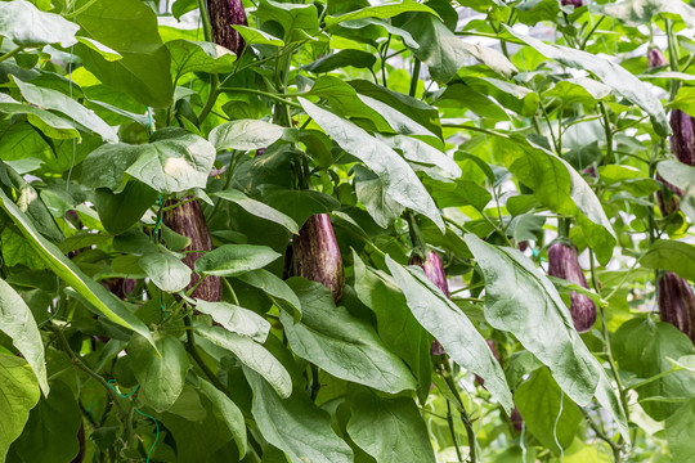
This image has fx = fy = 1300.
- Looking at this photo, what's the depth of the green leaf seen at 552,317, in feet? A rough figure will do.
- roughly 6 ft
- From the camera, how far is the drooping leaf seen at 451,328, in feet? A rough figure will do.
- roughly 6 ft
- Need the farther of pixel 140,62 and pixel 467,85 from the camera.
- pixel 467,85
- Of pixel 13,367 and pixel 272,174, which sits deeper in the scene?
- pixel 272,174
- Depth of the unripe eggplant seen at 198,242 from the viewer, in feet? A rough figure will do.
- roughly 6 ft
